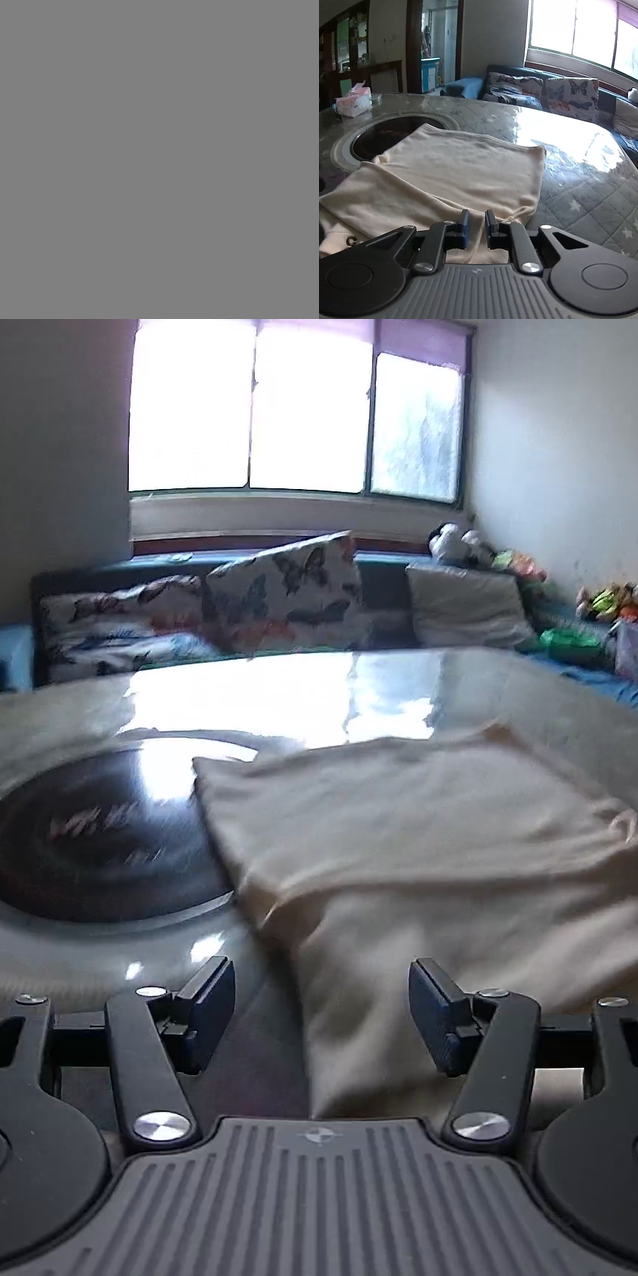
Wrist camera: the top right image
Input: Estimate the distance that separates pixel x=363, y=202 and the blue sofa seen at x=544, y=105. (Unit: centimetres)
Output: approximately 192.8 cm
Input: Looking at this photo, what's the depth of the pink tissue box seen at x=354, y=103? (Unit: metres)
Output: approximately 0.480 m
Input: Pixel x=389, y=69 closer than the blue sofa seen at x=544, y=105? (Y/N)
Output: N
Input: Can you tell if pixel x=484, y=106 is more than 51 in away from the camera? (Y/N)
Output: N
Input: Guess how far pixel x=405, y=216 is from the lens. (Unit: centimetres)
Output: approximately 19.7 cm
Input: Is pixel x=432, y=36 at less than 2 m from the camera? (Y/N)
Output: N
